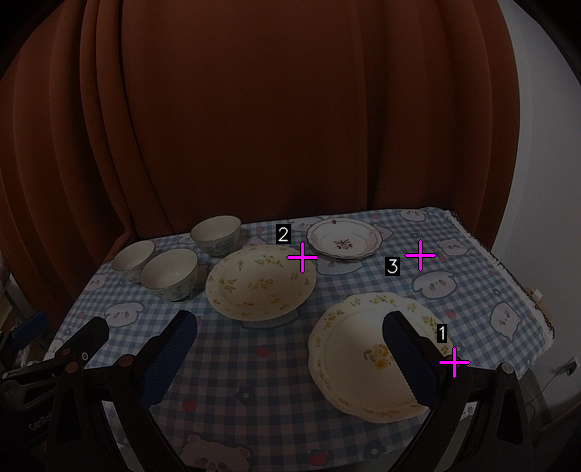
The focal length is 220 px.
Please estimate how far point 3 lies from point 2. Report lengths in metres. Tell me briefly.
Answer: Measured point to point, point 3 and point 2 are 0.288 m apart.
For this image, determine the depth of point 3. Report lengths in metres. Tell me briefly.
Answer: In this image, the depth of point 3 is roughly 0.469 m.
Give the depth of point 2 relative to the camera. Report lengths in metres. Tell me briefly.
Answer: Point 2 has a depth from the camera of 0.442 m.
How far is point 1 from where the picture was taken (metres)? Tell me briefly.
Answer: Point 1 lies at roughly 0.059 m from the camera.
